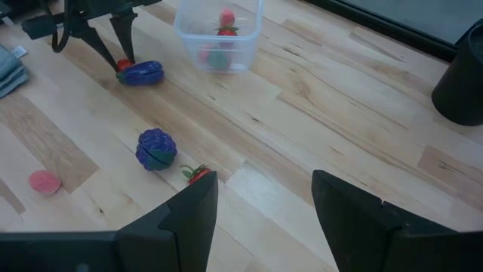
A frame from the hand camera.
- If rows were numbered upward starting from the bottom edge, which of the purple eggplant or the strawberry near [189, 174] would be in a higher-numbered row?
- the purple eggplant
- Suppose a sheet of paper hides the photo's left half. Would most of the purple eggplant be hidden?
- yes
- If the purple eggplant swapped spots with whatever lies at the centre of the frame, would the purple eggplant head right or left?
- right
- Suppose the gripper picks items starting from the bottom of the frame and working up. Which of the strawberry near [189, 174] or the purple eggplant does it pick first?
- the strawberry
